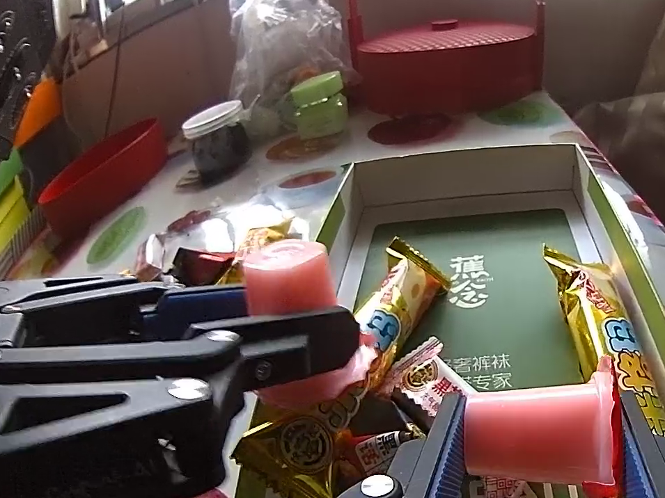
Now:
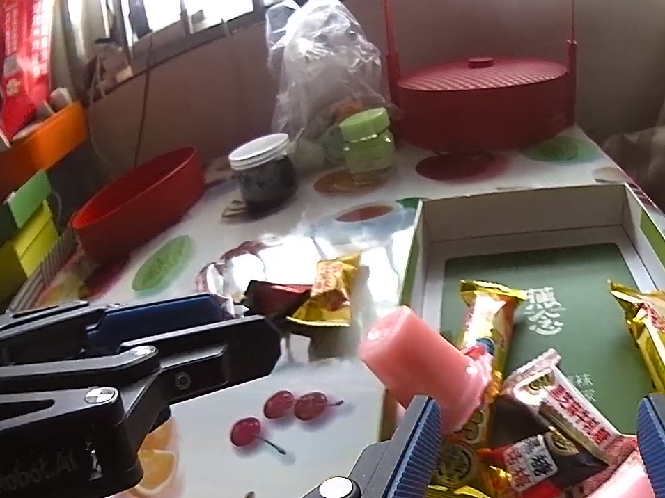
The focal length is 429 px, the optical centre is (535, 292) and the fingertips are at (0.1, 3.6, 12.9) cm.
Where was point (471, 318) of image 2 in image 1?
[382, 287]
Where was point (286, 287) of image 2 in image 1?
[212, 256]
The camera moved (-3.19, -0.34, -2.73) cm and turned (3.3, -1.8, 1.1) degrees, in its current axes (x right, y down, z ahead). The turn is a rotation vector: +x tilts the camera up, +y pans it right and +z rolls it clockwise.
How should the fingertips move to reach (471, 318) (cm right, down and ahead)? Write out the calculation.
In image 1: (382, 287)
Lens distortion: too large to triangulate
Estimated depth ≈ 21.1 cm
Right of the camera = (x − centre x) × depth / focal length = (471 − 535) × 21.1 / 429 = -3.1 cm
Down from the camera = (y − centre y) × depth / focal length = (318 − 292) × 21.1 / 429 = 1.3 cm
Offset = (right, down, depth) − fingertips = (-3.1, 1.3, 21.1) − (0.1, 3.6, 12.9) = (-3.2, -2.3, 8.2) cm
Between the fingers? no
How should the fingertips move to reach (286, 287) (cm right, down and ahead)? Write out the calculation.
In image 1: (212, 256)
Lens distortion: too large to triangulate
Estimated depth ≈ 24.3 cm
Right of the camera ≈ -16.0 cm
Down from the camera ≈ -0.3 cm
Offset = (right, down, depth) − fingertips = (-16.0, -0.3, 24.3) − (0.1, 3.6, 12.9) = (-16.1, -3.9, 11.4) cm
Between the fingers? no
